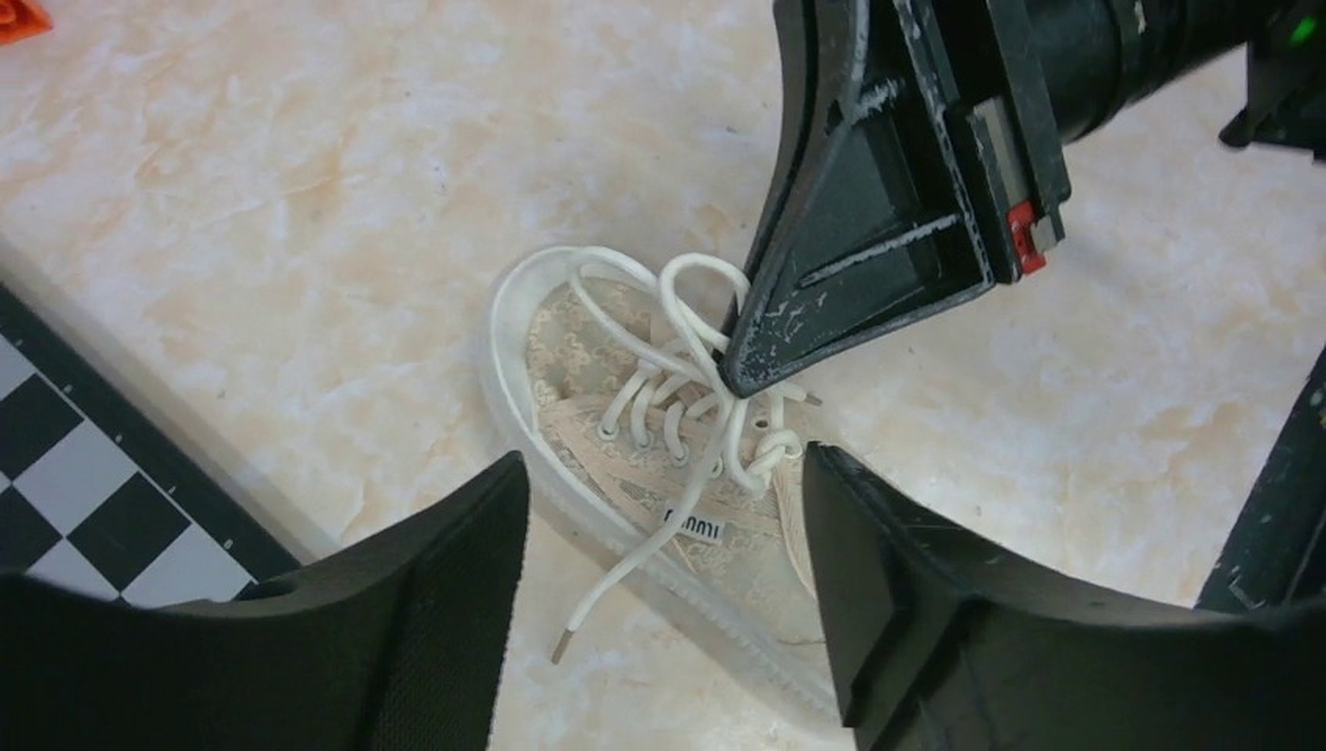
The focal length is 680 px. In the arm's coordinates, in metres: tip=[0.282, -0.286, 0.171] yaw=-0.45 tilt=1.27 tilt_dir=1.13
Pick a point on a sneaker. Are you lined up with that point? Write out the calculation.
Sneaker: pixel (665, 460)
Spot straight below the gripper: (676, 536)
Gap right in the image ≈ -0.004 m
Gap up in the image ≈ 0.027 m
Image right, in the arm's axes = (cos(yaw), sin(yaw)) = (cos(-0.45), sin(-0.45)) = (0.900, -0.435)
Image up, in the arm's axes = (-sin(yaw), cos(yaw)) = (0.435, 0.900)
Move = gap right × image right + gap up × image up = -0.004 × (0.900, -0.435) + 0.027 × (0.435, 0.900) = (0.008, 0.026) m
New position = tip + move = (0.282, -0.286) + (0.008, 0.026) = (0.290, -0.260) m
Distance to move = √(0.008² + 0.026²) = 0.027 m
Lined up (within 0.02 m)? 0.027 ≥ 0.02, so no
